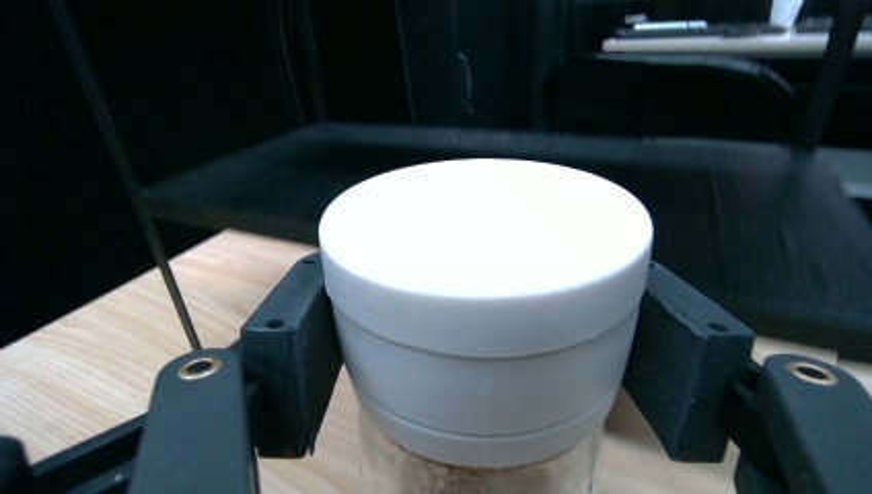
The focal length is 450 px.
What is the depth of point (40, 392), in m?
0.388
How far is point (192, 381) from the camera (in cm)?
6.2
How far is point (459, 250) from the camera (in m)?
0.070
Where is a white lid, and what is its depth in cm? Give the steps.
Position in the image: (494, 245)
Edges: (323, 258), (646, 258)
Size in the image = 646 − 323 = 323 px
Physical size ≈ 5.0 cm
Depth = focal length × physical size / size in the image = 450 × 5.0 / 323 = 7.0 cm
